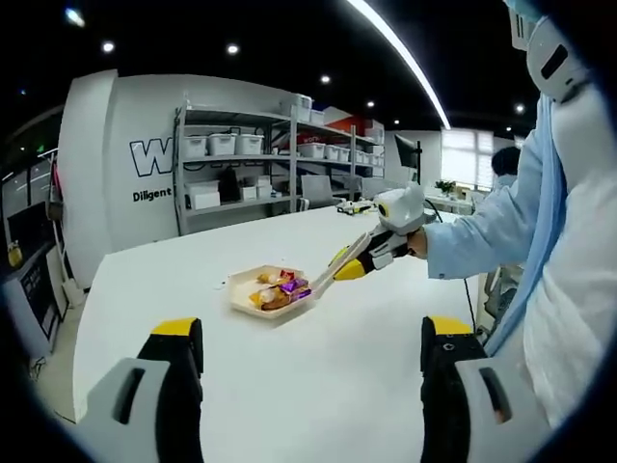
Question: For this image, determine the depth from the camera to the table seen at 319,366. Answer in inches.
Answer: Looks like 11.1 in.

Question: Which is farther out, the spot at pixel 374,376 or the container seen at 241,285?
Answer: Farther: the container seen at 241,285

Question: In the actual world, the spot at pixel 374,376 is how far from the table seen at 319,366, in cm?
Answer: Best guess: 9.2 cm.

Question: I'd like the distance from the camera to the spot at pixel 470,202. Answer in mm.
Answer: I'd estimate 3057 mm.

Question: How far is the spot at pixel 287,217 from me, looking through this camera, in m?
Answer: Roughly 1.335 m from the viewpoint.

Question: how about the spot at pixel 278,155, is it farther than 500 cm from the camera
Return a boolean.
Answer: False

